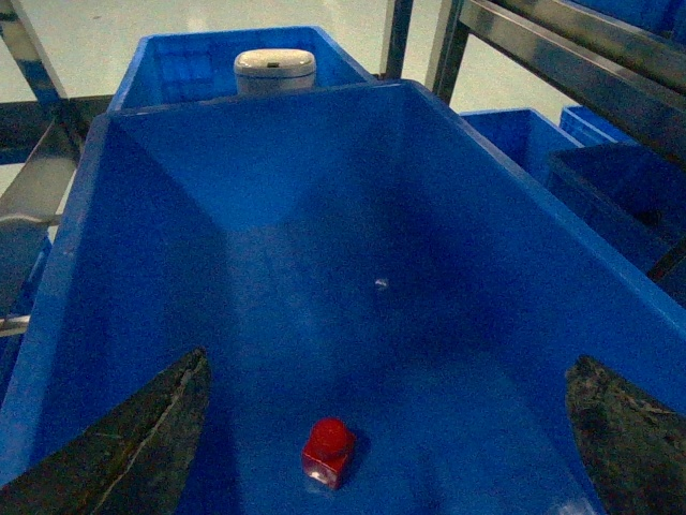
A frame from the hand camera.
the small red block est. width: 0.033 meters
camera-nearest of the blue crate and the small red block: the small red block
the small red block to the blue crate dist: 0.286 meters
